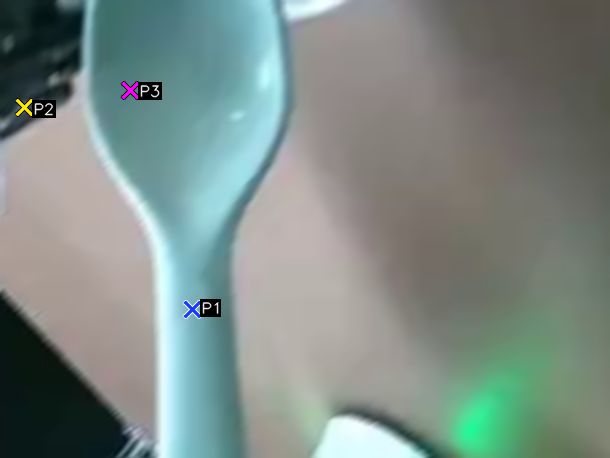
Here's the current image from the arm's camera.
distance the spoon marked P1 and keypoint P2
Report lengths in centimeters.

14.4 centimetres

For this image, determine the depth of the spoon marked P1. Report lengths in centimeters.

15.6 centimetres

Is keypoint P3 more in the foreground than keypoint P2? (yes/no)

Yes

